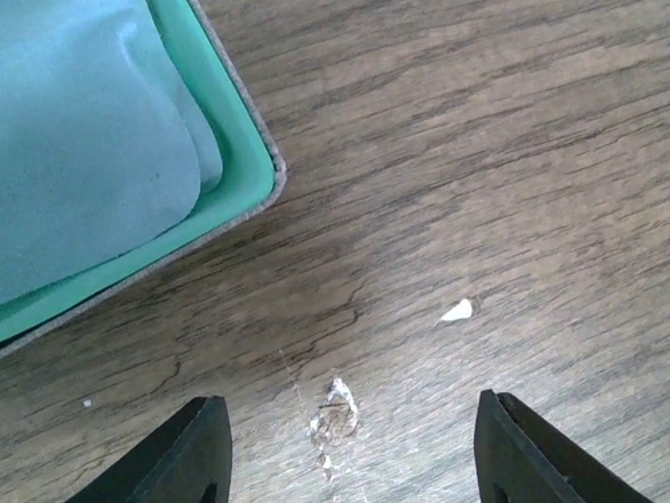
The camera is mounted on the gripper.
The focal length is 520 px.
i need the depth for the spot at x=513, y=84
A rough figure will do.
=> It's roughly 14 centimetres from the lens.
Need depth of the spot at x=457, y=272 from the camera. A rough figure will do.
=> 14 centimetres or so.
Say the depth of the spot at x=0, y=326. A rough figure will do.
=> Maybe 11 centimetres.
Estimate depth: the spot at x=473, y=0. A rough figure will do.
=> It's 13 centimetres away.
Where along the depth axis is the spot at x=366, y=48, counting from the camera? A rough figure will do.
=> Somewhere near 13 centimetres.
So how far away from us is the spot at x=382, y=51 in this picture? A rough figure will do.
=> Its depth is about 13 centimetres.
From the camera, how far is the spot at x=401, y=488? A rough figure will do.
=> 14 centimetres or so.
